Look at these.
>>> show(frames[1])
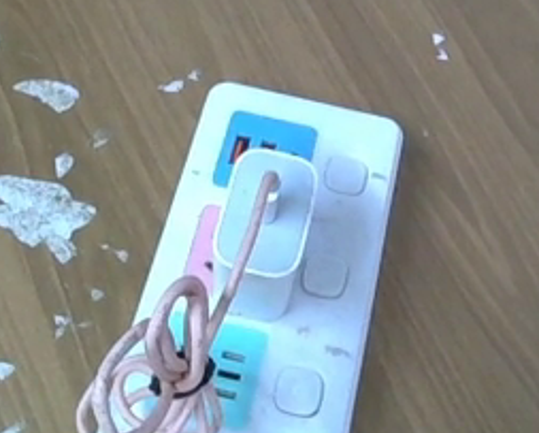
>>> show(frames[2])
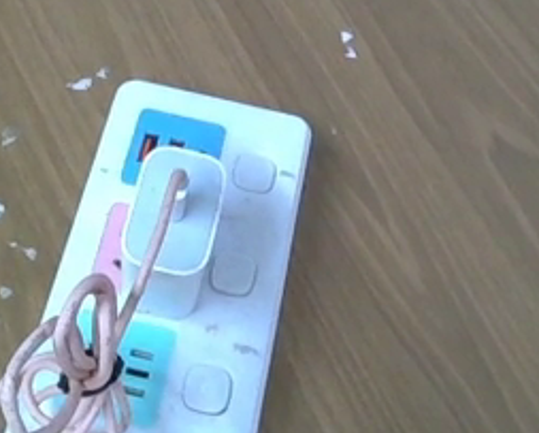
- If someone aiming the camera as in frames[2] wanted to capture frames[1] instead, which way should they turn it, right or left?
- left
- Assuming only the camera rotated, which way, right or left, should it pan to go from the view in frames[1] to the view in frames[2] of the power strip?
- right
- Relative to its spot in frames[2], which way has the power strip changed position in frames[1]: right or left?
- right
